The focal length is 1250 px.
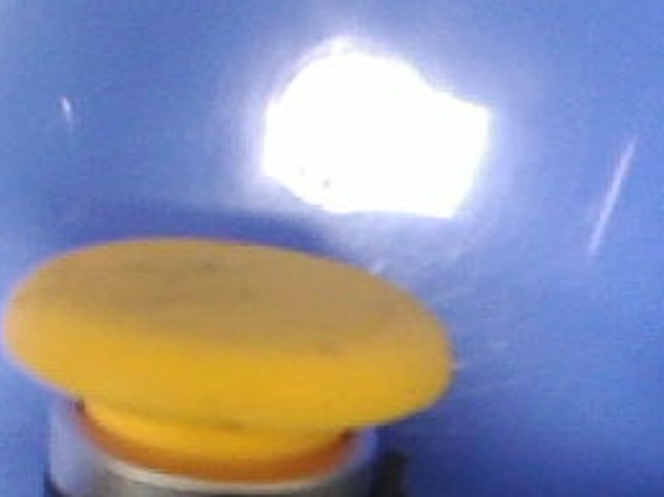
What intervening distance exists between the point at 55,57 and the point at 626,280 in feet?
0.22

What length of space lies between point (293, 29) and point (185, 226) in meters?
0.02

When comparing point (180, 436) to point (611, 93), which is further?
point (611, 93)

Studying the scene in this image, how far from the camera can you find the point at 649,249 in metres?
0.15

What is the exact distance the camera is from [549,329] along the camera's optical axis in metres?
0.15

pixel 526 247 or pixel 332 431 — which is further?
pixel 526 247

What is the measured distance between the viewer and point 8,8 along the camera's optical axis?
13.2 cm

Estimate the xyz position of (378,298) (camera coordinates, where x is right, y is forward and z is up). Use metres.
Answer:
(0.004, 0.121, -0.005)

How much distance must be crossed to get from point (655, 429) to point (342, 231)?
0.140ft

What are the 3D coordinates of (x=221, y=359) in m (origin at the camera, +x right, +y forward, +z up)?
(-0.009, 0.104, -0.009)

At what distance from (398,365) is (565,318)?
4.1 centimetres

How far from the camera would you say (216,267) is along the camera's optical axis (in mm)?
123

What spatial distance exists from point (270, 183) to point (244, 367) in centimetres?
3.9

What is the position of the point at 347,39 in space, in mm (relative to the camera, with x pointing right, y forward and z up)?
(1, 138, 22)

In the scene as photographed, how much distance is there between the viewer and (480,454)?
0.483 feet

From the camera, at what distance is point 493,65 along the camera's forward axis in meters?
0.14

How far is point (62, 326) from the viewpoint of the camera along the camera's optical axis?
0.11 m

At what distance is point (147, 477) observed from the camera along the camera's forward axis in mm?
104

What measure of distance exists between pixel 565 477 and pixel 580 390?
0.01 m

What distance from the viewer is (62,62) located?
134mm
